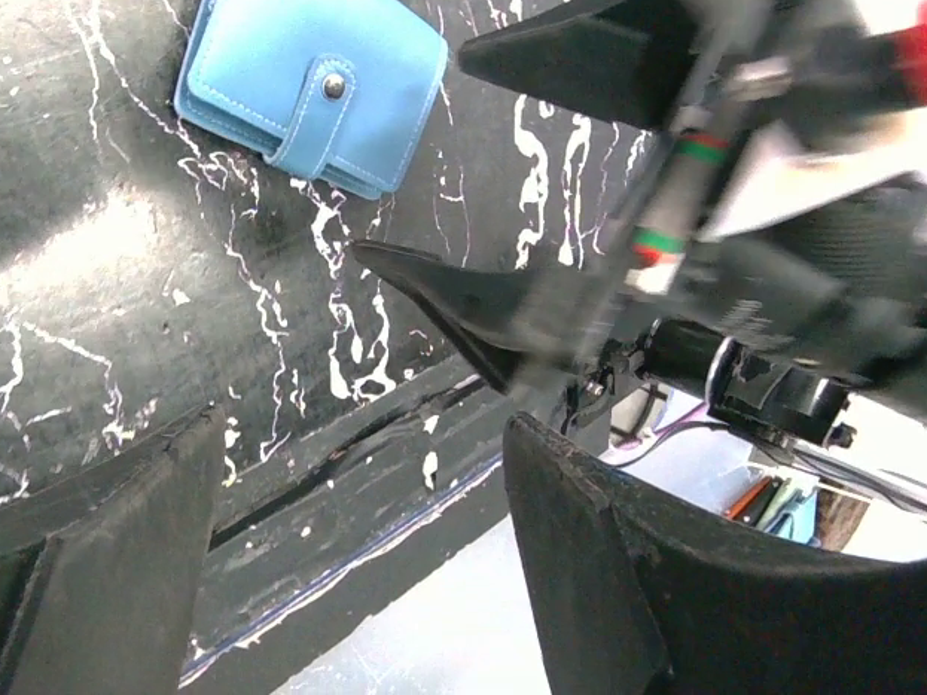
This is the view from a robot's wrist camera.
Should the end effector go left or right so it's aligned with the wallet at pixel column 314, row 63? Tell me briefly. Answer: Left, as far as I can tell.
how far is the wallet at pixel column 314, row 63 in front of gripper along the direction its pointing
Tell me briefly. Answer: I'd say 15.7 centimetres.
